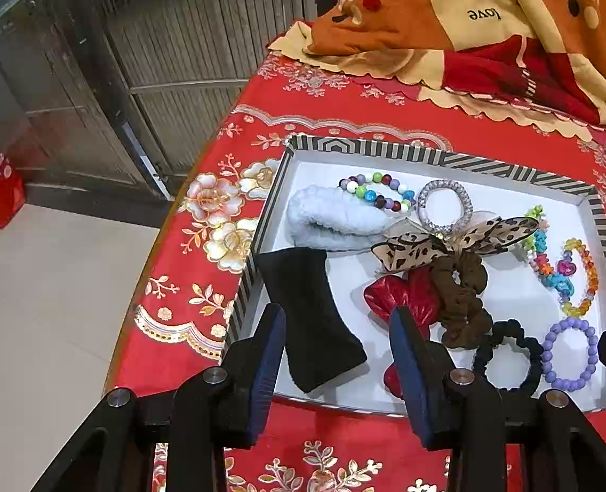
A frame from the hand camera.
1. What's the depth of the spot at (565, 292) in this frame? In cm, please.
The camera is 22.4 cm from the spot at (565, 292).
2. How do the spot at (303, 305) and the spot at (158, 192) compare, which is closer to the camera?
The spot at (303, 305), I think.
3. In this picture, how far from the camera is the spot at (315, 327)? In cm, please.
It's about 21.2 cm away.
